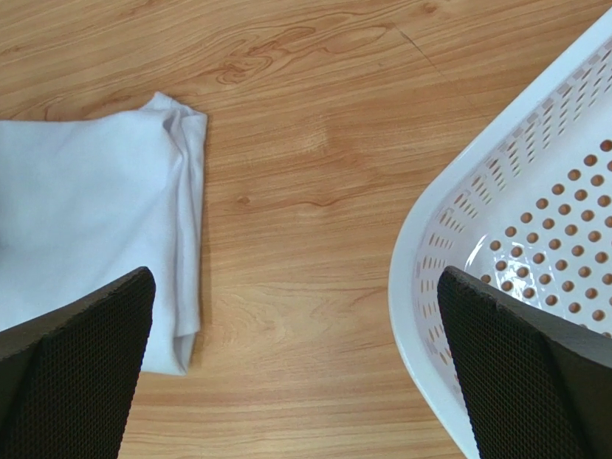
> Out of the spot at pixel x=105, y=119 and the basket near x=545, y=156, which is closer in? Tell me briefly.
The basket near x=545, y=156 is the nearer one.
> Out of the spot at pixel x=401, y=386 and the spot at pixel x=452, y=221, which is closer in? Tell me briefly.
The spot at pixel x=452, y=221 is the nearer one.
> Out of the spot at pixel x=329, y=54 and the spot at pixel x=403, y=457, which is closer in? Tell me briefly.
The spot at pixel x=403, y=457 is the nearer one.
> Judge whether the spot at pixel x=351, y=125 lies more than 21 centimetres away from the camera.
Yes.
> Does the spot at pixel x=251, y=425 sit beyond the 20 centimetres mark from the camera?
Yes.
